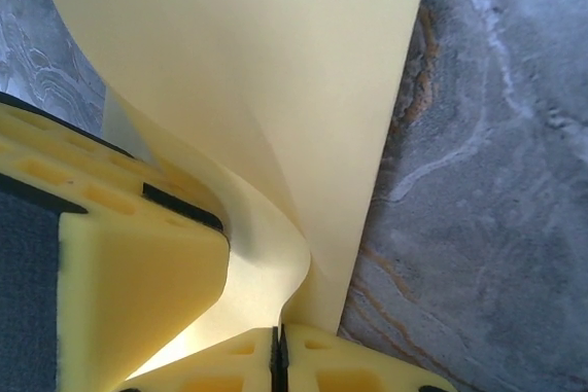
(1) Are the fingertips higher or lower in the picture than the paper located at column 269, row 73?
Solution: lower
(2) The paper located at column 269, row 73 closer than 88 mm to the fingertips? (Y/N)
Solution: Y
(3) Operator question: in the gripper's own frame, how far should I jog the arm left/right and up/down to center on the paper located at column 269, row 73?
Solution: left by 2 mm, up by 59 mm
